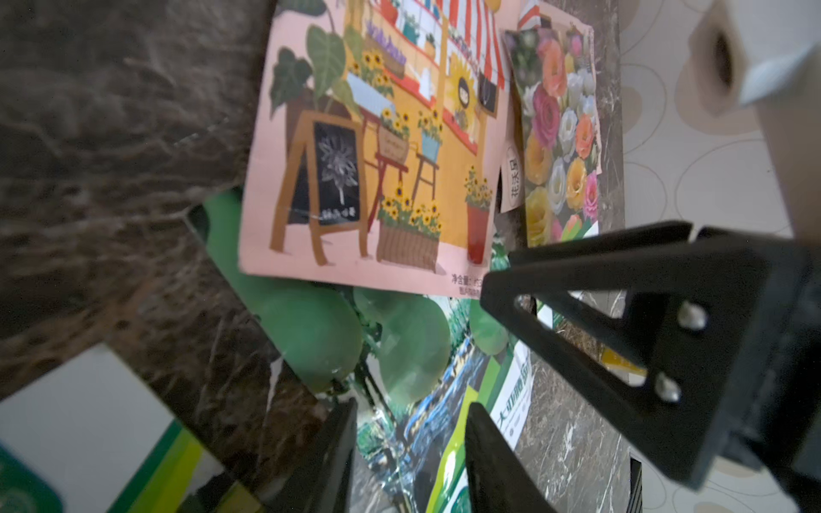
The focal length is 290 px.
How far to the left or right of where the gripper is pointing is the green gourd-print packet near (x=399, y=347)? Estimate: 3 mm to the left.
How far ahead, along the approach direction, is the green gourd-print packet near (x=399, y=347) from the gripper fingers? Approximately 21 mm.
